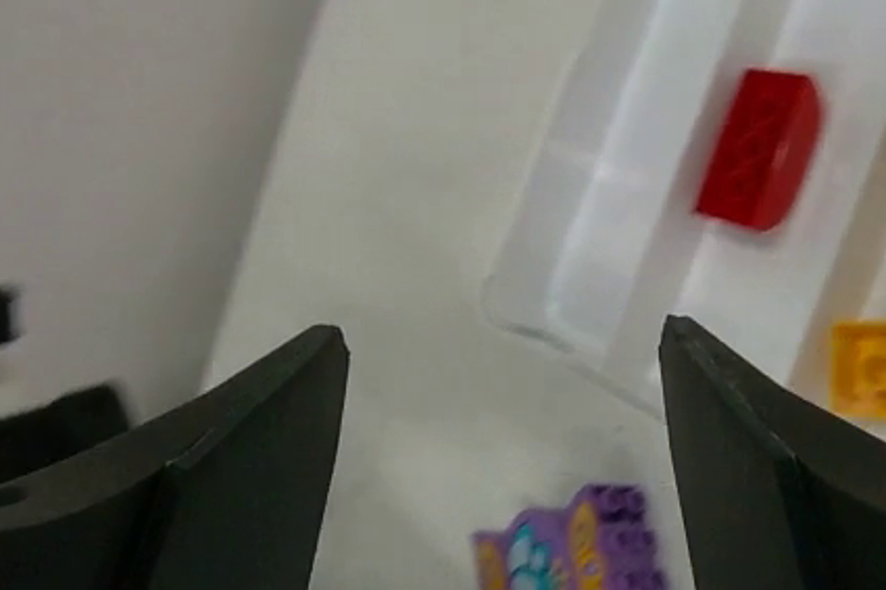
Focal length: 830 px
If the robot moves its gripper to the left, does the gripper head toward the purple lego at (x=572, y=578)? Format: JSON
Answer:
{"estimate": false}
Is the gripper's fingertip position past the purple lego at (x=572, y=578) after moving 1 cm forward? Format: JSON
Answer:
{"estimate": false}
